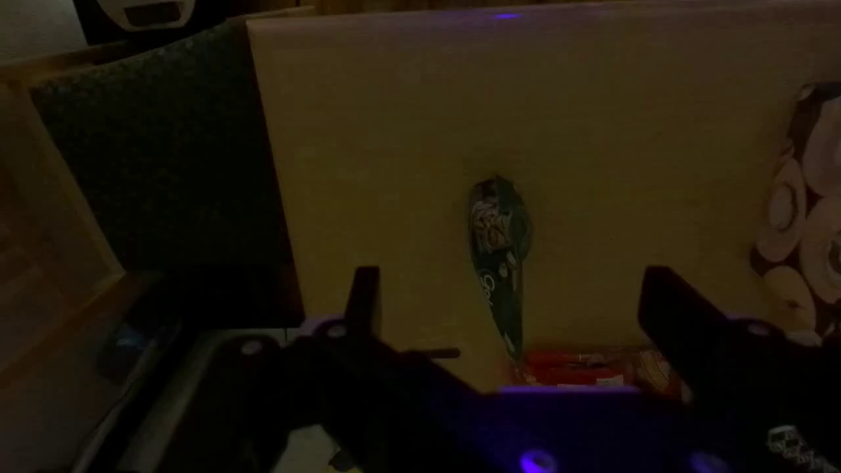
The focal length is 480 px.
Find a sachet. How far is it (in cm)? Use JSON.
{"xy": [497, 263], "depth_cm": 44.8}
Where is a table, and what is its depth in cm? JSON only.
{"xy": [395, 119], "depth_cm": 50.7}
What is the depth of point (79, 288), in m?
0.93
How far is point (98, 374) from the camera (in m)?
1.06
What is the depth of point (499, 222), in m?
0.43
